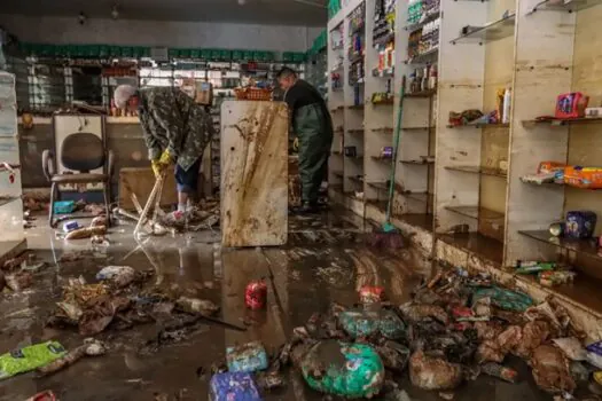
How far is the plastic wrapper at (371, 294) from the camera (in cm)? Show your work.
Edges: (358, 292), (383, 292)
Physical size ~ 15.7 cm
Apparent size = 383 - 358 = 25 px
Focal length ~ 490 px
Distance = focal length * physical size / apparent size = 490 * 15.7 / 25 = 307.7 cm
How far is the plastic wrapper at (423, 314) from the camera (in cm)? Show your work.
Edges: (400, 310), (448, 315)
Physical size ~ 27.3 cm
Apparent size = sqrt((448 - 400)**2 + (315 - 310)**2) = 48 px
Distance = focal length * physical size / apparent size = 490 * 27.3 / 48 = 278.7 cm
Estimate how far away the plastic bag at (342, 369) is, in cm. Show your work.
Edges: (300, 365), (385, 373)
Physical size ~ 35.4 cm
Apparent size = sqrt((385 - 300)**2 + (373 - 365)**2) = 85 px
Distance = focal length * physical size / apparent size = 490 * 35.4 / 85 = 204.1 cm
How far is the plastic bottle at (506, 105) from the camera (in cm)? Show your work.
Edges: (507, 88), (505, 123)
Physical size ~ 25.6 cm
Apparent size = sqrt((507 - 505)**2 + (123 - 88)**2) = 35 px
Distance = focal length * physical size / apparent size = 490 * 25.6 / 35 = 358.4 cm
